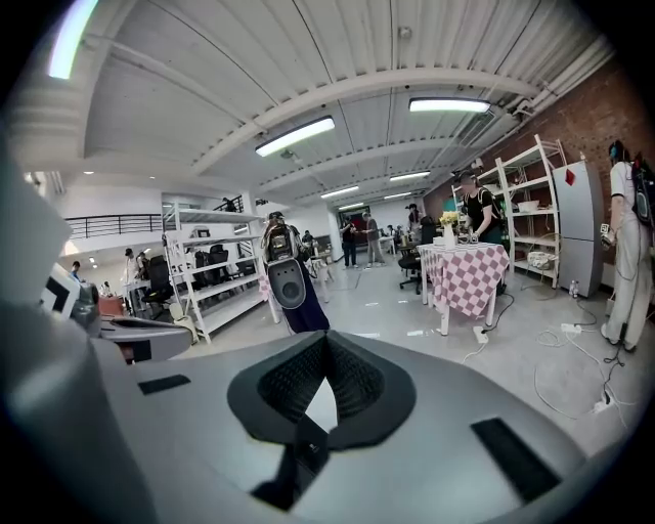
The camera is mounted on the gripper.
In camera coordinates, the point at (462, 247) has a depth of 1.141 metres.
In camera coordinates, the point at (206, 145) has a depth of 1.733 metres.
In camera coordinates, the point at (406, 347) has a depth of 1.193 metres.
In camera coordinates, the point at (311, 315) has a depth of 1.537 metres.
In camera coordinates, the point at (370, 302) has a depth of 2.258 metres.
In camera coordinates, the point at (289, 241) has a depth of 1.458 metres.
